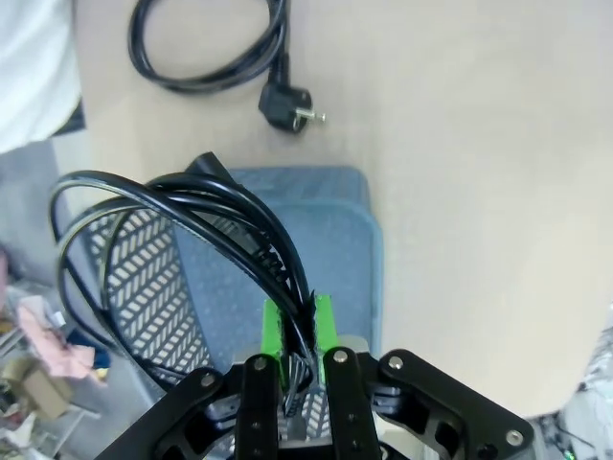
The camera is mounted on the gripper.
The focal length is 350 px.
**Does the camera see point [495, 19] at a greater distance than point [501, 197]?
A. Yes B. No**
B

**Distance of point [238, 99] from the lens?
A. 78.5 cm B. 47.5 cm C. 28.7 cm D. 129.7 cm**
C

**Is point [63, 390] nearer the camera than point [150, 225] is?
A. No B. Yes**
A

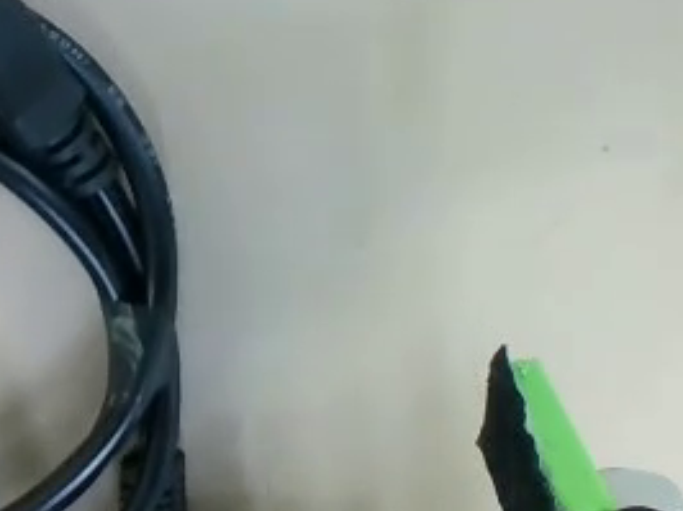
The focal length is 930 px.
**Does the camera see point [350, 435] at a greater distance than the plugged coil at [155, 245]?
A. No B. Yes**
B

**Distance of point [383, 242] from the lens?
A. 19.6 cm B. 38.1 cm**
A

**Is point [627, 88] nearer the camera than point [448, 489] is?
A. No B. Yes**
B

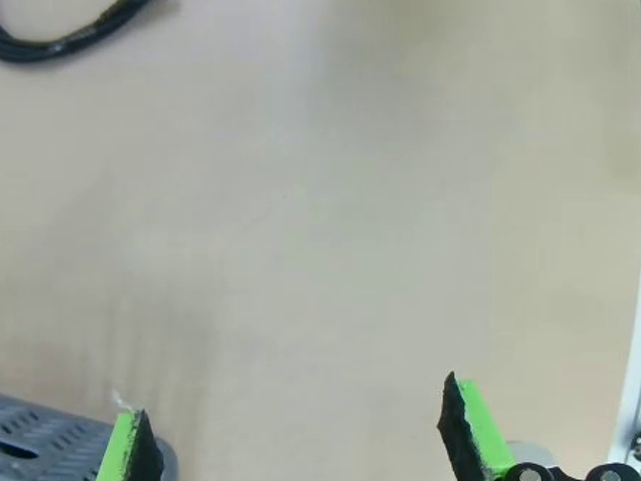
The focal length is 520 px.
**Distance of point [345, 23] from the lens?
A. 32.2 cm B. 70.2 cm**
A

